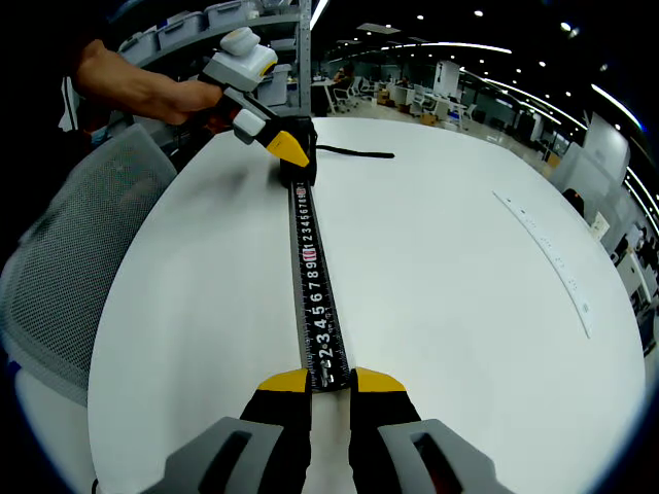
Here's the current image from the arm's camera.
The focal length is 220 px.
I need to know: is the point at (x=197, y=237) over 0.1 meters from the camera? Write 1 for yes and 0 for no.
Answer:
1
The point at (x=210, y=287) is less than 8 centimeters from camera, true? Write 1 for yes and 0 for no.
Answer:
0
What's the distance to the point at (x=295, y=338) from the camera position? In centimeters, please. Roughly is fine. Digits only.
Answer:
14
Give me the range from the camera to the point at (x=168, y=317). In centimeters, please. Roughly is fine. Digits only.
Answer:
14
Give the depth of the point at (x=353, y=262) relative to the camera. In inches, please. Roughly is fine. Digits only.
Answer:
7
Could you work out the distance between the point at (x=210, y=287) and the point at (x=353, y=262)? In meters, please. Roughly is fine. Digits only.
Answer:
0.12
